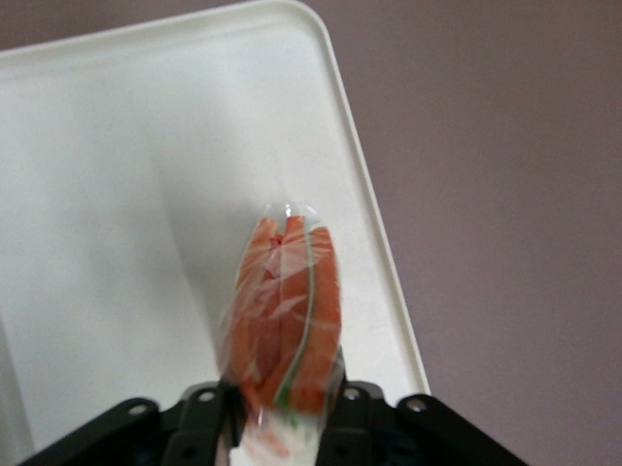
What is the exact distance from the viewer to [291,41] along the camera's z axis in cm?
26.2

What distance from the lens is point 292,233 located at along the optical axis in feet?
0.554

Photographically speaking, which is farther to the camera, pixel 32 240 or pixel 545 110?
pixel 545 110

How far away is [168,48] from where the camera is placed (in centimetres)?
25.2

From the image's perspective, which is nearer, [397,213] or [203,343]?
[203,343]

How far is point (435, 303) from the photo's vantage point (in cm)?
26.4

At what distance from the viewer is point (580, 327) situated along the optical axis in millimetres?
275

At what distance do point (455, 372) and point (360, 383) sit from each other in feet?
0.581

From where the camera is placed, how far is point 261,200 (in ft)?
0.831

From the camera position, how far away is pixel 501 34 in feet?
0.920

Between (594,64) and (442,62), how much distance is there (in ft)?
0.403

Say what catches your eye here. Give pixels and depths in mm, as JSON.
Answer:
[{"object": "sandwich", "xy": [288, 311], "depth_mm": 137}, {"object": "tray", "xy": [117, 194], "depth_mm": 243}]

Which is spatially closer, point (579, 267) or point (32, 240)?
point (32, 240)

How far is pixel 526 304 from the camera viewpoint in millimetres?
271

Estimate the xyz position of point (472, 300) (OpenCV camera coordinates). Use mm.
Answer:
(113, 48, 267)

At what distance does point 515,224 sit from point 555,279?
5.1 centimetres

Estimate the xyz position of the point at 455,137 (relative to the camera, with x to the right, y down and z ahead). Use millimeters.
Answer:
(102, -70, 272)

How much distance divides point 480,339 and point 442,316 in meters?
0.033
